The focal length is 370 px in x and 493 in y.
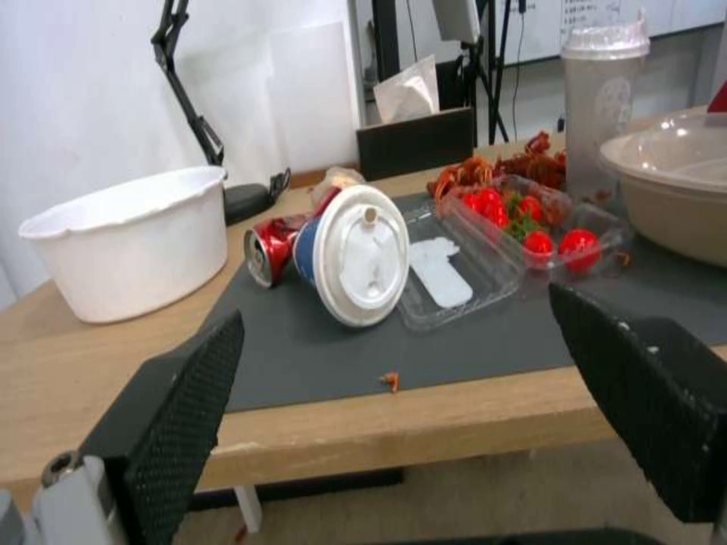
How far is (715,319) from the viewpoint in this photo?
0.841ft

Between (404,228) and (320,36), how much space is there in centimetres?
51.9

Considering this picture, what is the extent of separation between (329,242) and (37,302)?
484 mm

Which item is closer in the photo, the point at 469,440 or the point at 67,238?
the point at 469,440

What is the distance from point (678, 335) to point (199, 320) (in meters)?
0.398

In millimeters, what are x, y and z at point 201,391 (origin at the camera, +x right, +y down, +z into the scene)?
(-41, 22, 94)

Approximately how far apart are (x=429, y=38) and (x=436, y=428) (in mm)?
2433

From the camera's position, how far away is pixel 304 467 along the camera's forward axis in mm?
236

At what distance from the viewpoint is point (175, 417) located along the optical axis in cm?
8.1

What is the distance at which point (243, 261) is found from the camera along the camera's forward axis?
0.503m

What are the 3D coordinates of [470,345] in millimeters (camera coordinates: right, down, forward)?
(83, 40, 280)

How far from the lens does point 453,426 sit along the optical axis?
22.5 centimetres

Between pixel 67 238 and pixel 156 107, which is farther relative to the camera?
pixel 156 107

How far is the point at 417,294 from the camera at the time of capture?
1.157 feet

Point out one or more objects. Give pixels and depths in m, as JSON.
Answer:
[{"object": "crushed red soda can", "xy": [269, 246], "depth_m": 0.397}, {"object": "blue white-lidded cup", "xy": [352, 254], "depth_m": 0.299}, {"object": "white-lidded paper coffee cup", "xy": [602, 98], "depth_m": 0.419}]

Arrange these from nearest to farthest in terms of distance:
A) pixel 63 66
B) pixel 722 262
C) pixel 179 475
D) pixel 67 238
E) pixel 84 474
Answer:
1. pixel 84 474
2. pixel 179 475
3. pixel 722 262
4. pixel 67 238
5. pixel 63 66

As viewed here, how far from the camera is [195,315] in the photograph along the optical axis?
1.334ft

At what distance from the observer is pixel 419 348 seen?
11.37 inches
